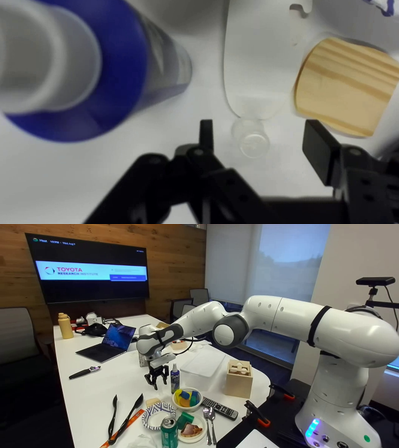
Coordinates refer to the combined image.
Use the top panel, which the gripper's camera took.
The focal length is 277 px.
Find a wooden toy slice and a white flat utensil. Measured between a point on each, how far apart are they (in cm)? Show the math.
Wooden toy slice: at (349, 88), depth: about 21.0 cm
White flat utensil: at (266, 52), depth: about 21.1 cm
Gap across the image: about 6.8 cm
Depth gap = 21.1 - 21.0 = 0.1 cm
Total distance = sqrt(gap across the image^2 + depth gap^2) = sqrt(6.8^2 + 0.1^2) = 6.8 cm
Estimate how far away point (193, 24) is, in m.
0.213
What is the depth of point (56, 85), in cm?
6.0
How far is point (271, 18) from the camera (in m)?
0.207
